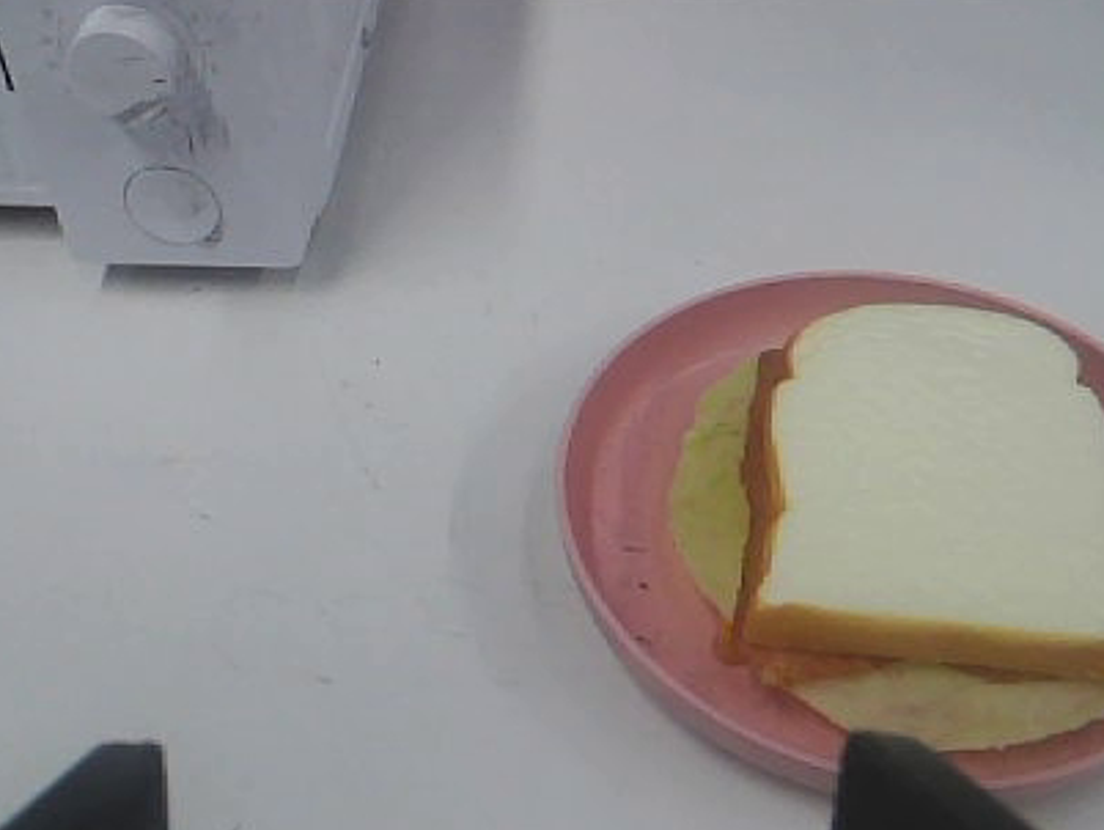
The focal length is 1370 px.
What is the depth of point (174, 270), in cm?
56.0
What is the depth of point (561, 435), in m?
0.452
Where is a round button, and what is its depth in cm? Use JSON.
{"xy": [177, 210], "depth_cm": 51.5}
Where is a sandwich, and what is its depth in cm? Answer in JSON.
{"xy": [902, 512], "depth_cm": 39.7}
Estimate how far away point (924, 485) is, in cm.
40.3
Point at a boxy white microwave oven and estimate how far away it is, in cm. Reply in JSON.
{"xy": [116, 50], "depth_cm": 44.8}
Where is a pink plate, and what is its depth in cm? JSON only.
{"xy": [635, 410], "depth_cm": 47.5}
